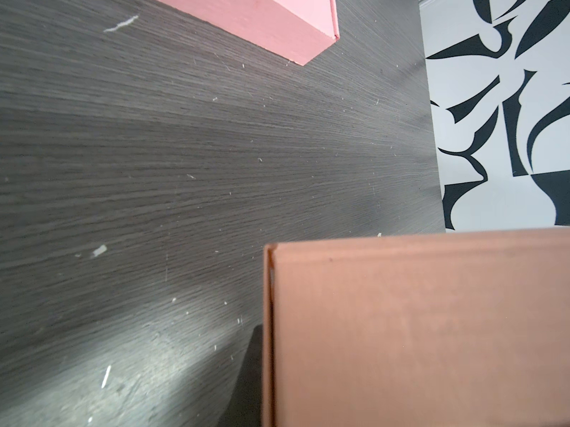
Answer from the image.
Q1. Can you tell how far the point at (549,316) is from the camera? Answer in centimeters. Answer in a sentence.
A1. The point at (549,316) has a depth from the camera of 6 centimeters.

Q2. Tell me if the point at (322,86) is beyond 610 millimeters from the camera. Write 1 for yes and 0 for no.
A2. 0

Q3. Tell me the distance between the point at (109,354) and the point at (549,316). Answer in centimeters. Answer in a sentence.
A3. Taking depth into account, the point at (109,354) and the point at (549,316) are 16 centimeters apart.

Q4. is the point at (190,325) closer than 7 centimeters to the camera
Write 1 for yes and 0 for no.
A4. 0

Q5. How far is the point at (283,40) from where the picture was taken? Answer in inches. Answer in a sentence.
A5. The camera is separated from the point at (283,40) by 8 inches.

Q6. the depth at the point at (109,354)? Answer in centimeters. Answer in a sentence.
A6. Along the camera's viewing axis, the point at (109,354) is 12 centimeters out.

